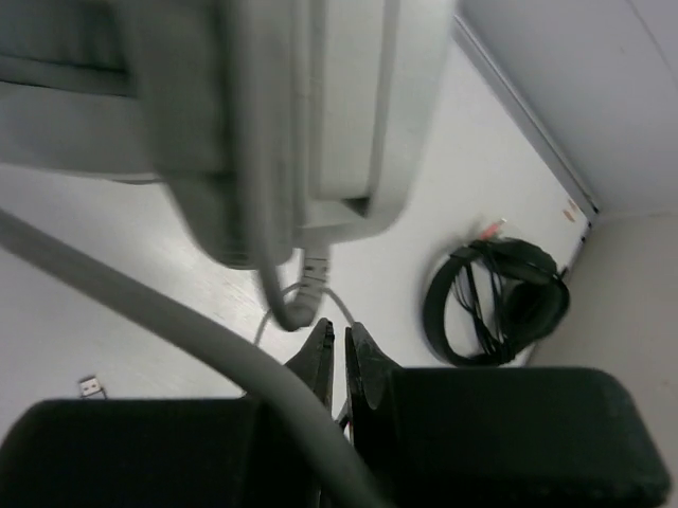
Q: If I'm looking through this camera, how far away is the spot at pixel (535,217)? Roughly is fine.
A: It's about 59 cm away.
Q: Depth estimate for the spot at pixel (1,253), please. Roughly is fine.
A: Somewhere near 31 cm.
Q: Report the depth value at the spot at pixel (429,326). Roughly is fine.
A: The depth is 49 cm.
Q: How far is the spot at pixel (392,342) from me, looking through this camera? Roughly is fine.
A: Estimated at 11 cm.
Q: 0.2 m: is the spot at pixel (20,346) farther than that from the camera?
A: yep
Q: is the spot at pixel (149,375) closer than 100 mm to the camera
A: nope
